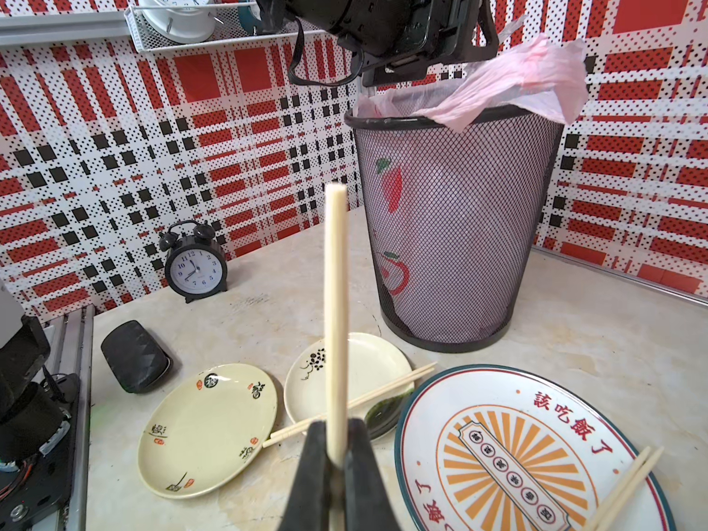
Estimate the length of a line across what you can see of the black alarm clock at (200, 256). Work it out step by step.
Physical span ≈ 9.9 cm
Endpoints: (165, 268), (221, 250)
Apparent span = √((221 − 165)² + (268 − 250)²) = 59 px
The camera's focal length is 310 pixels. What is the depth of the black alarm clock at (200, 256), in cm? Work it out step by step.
Depth = focal length × physical span ÷ apparent span = 310 × 9.9 ÷ 59 = 52.0 cm
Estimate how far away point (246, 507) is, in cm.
28.6
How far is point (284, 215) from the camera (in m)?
0.806
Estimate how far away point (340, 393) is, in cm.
7.9
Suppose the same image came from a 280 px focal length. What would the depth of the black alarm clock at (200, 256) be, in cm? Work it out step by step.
Depth = focal length × physical span ÷ apparent span = 280 × 9.9 ÷ 59 = 47.0 cm
